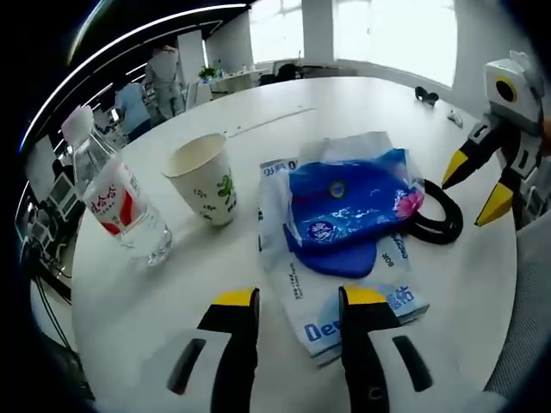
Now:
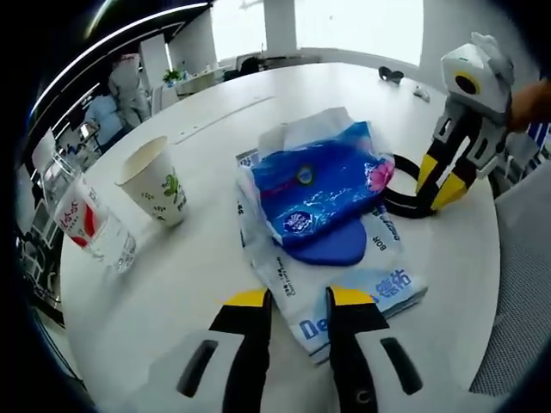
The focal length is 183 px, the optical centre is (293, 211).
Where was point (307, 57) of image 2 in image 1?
[344, 69]
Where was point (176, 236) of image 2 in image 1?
[221, 236]
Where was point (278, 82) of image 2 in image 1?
[316, 92]
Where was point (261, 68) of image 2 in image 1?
[297, 75]
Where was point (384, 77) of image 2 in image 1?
[420, 98]
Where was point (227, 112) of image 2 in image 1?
[271, 117]
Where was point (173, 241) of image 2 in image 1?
[218, 242]
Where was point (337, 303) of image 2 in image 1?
on the gripper
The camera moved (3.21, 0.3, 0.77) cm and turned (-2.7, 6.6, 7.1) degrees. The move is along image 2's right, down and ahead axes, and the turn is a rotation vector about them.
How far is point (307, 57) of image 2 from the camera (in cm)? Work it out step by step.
In image 1: (344, 69)
Lens distortion: too large to triangulate
Depth ≈ 168.3 cm
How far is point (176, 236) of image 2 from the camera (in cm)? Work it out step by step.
In image 1: (221, 236)
Lens distortion: too large to triangulate
Depth ≈ 16.2 cm
